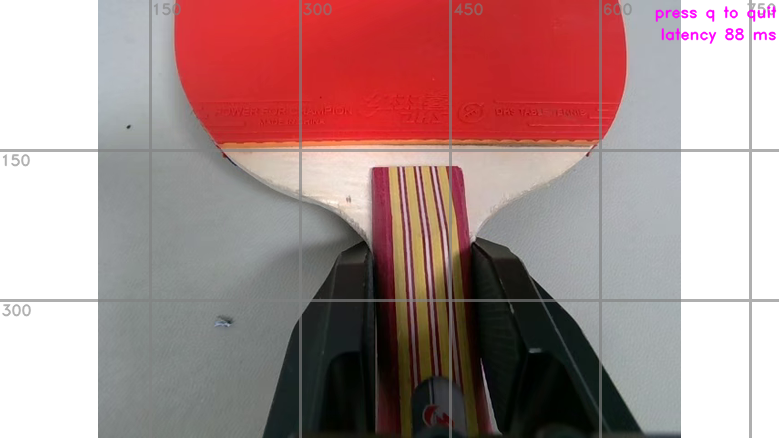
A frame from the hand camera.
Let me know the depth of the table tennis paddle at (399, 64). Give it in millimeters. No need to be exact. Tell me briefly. It's about 107 mm away.
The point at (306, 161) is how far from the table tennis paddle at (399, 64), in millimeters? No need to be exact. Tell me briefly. About 41 mm, straight-line.
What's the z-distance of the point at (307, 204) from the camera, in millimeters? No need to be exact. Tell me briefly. Around 116 mm.
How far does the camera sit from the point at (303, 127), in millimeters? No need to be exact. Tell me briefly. I'd say 101 mm.
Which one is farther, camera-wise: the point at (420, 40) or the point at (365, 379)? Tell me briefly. The farther one is the point at (420, 40).
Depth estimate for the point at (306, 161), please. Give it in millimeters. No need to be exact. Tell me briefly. 98 mm or so.
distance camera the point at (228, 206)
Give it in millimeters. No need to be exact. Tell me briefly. Estimated at 112 mm.
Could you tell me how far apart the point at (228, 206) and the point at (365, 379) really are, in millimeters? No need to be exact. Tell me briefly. About 75 mm apart.
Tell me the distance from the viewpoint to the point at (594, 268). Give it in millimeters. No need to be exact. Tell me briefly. 118 mm or so.
